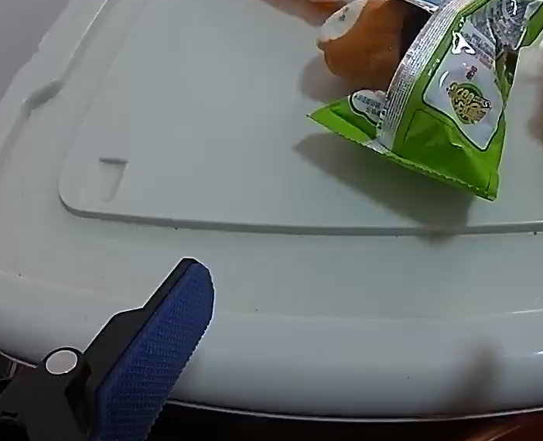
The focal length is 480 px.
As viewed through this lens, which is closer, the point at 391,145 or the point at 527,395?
the point at 527,395

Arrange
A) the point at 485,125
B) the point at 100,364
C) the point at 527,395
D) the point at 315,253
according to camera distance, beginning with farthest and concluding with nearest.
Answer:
1. the point at 315,253
2. the point at 485,125
3. the point at 527,395
4. the point at 100,364

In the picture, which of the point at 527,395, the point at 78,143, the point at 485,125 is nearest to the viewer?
the point at 527,395

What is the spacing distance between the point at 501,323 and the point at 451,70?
0.306 ft

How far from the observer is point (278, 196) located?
0.654 ft

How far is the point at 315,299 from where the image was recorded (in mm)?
174

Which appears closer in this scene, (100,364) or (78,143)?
(100,364)

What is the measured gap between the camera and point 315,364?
0.517 feet

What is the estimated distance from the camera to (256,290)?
180 millimetres

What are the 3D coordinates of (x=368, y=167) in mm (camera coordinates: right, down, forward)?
(41, -22, 199)

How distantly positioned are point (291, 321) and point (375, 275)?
3.6 centimetres

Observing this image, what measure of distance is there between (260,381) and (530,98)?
0.179m

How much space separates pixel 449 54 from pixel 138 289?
15.2cm

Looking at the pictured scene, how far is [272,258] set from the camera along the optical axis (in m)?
0.186

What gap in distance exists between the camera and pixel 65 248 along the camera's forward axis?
8.07 inches

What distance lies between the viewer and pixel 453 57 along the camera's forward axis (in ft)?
0.512

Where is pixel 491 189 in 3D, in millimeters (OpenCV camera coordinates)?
(79, -10, 158)

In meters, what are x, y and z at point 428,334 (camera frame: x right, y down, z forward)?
(0.051, 0.040, 0.154)

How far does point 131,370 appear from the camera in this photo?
0.273ft

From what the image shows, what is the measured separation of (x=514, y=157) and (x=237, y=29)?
6.78 inches

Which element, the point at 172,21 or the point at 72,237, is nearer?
the point at 72,237

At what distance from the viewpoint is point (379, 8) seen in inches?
7.27
